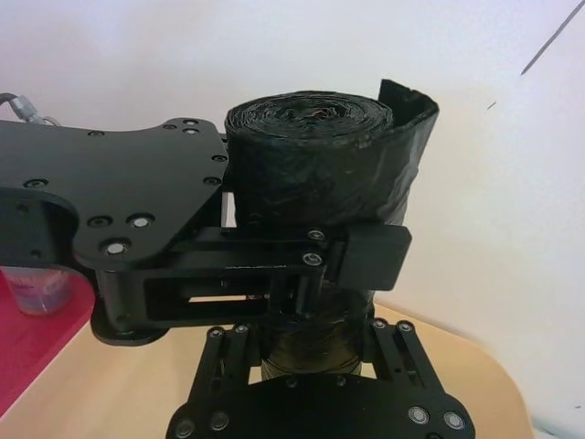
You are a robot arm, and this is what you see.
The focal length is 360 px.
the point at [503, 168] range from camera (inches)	10
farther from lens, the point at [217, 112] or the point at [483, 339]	point at [483, 339]
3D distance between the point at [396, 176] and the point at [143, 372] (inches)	12
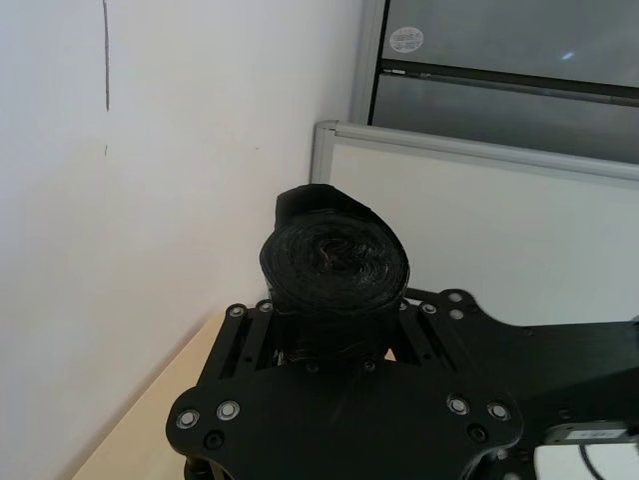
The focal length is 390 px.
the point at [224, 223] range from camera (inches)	16
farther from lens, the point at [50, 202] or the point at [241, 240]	point at [241, 240]
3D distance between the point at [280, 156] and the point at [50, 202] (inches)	14
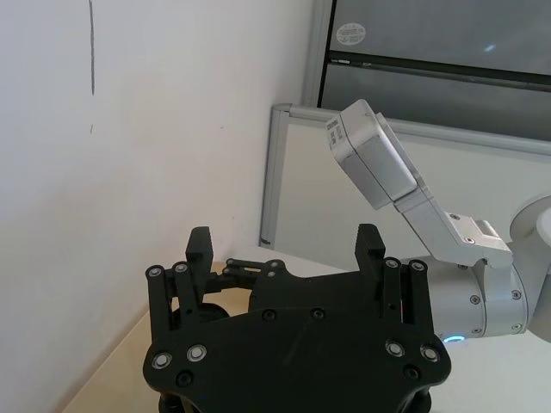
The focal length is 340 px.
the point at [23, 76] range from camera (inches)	7
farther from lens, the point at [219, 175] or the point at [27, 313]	point at [219, 175]
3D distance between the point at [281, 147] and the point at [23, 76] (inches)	22
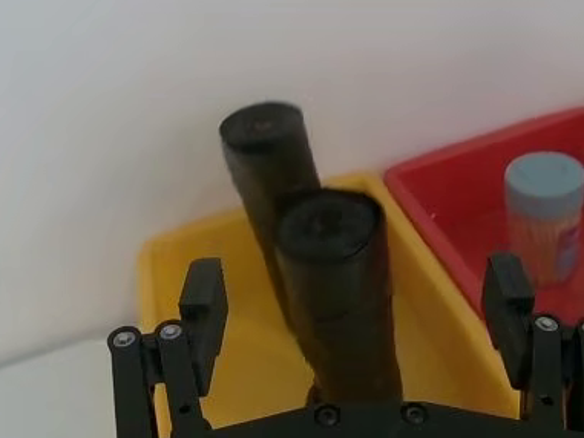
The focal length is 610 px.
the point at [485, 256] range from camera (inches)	17
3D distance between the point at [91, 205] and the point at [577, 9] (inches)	14
